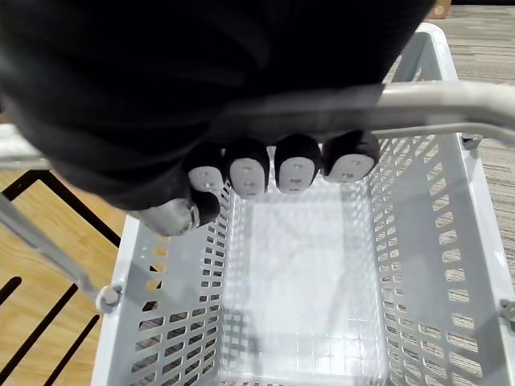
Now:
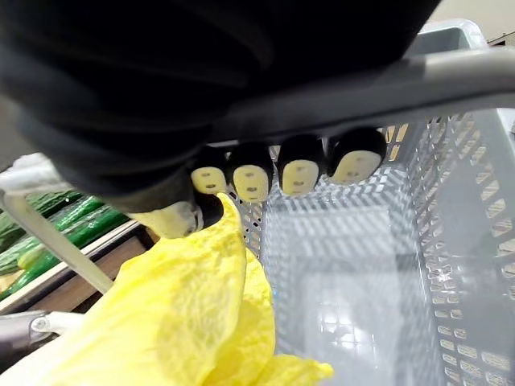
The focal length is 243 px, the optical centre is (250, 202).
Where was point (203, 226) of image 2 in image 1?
on the gripper
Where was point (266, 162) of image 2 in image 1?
on the gripper
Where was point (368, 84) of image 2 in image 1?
moved
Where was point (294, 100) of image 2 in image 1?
on the gripper
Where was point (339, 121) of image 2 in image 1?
on the gripper
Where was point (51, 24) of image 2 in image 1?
on the gripper
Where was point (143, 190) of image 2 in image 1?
on the gripper
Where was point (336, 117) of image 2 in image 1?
on the gripper
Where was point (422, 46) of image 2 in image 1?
out of view
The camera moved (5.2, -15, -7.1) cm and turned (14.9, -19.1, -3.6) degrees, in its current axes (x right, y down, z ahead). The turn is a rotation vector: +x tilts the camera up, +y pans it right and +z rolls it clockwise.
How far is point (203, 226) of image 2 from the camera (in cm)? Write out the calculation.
Match in image 1: it moves with the camera, so can't triangulate
Estimated depth ≈ 10.5 cm
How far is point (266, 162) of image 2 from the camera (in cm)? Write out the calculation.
Match in image 1: it moves with the camera, so can't triangulate
Estimated depth ≈ 8.4 cm
